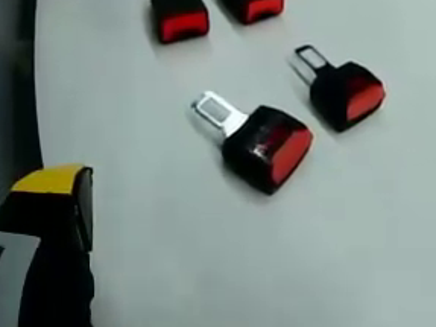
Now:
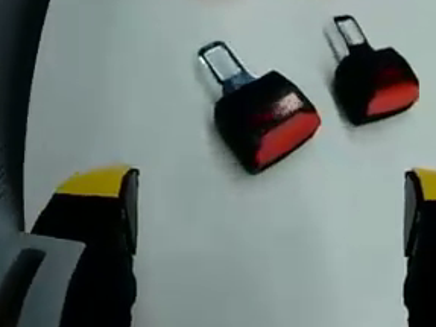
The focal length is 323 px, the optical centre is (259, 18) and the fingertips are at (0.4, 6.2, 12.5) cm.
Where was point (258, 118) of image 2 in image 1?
[263, 147]
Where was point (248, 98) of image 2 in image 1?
[247, 133]
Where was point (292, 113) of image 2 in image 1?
[289, 135]
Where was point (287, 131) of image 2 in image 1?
[289, 151]
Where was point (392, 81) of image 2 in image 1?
[360, 88]
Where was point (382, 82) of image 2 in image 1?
[352, 91]
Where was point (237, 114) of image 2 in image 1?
[244, 149]
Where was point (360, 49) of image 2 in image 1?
[325, 70]
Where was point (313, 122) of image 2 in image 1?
[307, 138]
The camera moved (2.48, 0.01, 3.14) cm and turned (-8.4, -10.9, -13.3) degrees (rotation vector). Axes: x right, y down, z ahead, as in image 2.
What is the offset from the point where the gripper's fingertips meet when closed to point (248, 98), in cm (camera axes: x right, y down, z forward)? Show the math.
Same point in image 1: (247, 133)
Lens distortion: small
Without the rotation = (247, 133) rotated by (8.4, 10.9, 13.3) degrees = (288, 84)
Parallax in x = 288 − 248 = 40 px
Pixels from centre = 288 − 259 = 29 px
Depth = (focal length × move right − pixels from centre × move ahead) / parallax = (323 × 2.48 − 29 × 3.14) / 40 = (801.04 − 91.06) / 40 = 709.98 / 40 = 17.7 cm
Right of the camera = (x − centre x) × depth / focal length = (248 − 259) × 17.7 / 323 = -0.6 cm
Down from the camera = (y − centre y) × depth / focal length = (98 − 18) × 17.7 / 323 = 4.4 cm
Offset = (right, down, depth) − fingertips = (-0.6, 4.4, 17.7) − (0.4, 6.2, 12.5) = (-1.0, -1.8, 5.2) cm
If I closed now, would that point be between the fingertips? no
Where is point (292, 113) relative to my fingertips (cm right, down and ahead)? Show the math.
Same point in image 1: (289, 135)
Lens distortion: small
Without the rotation = (289, 135) rotated by (8.4, 10.9, 13.3) degrees = (327, 97)
Parallax in x = 327 − 292 = 35 px
Pixels from centre = 327 − 259 = 68 px
Depth = (focal length × move right − pixels from centre × move ahead) / parallax = (323 × 2.48 − 68 × 3.14) / 35 = (801.04 − 213.52) / 35 = 587.52 / 35 = 16.8 cm
Right of the camera ≈ 1.8 cm
Down from the camera ≈ 5.1 cm
Offset = (right, down, depth) − fingertips = (1.8, 5.1, 16.8) − (0.4, 6.2, 12.5) = (1.4, -1.1, 4.3) cm
If I closed now, would that point be between the fingertips? no
